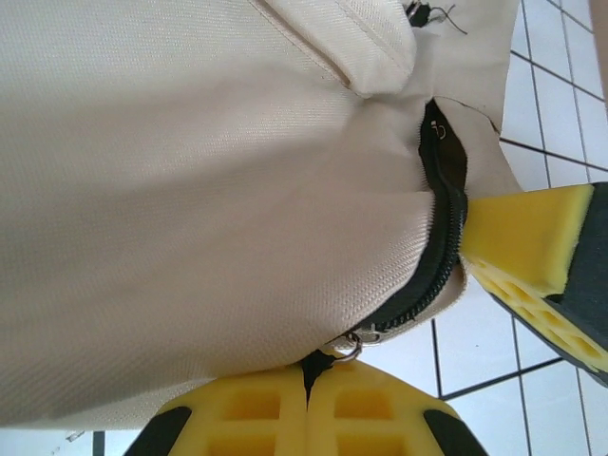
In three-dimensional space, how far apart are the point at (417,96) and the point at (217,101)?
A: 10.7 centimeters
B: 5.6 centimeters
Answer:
A
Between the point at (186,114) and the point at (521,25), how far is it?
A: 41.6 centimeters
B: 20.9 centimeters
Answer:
A
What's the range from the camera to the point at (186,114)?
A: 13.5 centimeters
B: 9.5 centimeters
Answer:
A
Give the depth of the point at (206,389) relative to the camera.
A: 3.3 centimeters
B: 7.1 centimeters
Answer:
B
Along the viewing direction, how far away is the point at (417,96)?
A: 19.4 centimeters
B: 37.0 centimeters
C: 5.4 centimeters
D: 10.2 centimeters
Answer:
A
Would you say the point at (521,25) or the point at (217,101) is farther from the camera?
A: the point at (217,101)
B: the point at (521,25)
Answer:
B
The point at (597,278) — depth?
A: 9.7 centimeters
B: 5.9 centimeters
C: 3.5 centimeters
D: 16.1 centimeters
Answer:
A
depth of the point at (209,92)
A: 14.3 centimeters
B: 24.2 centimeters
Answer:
A
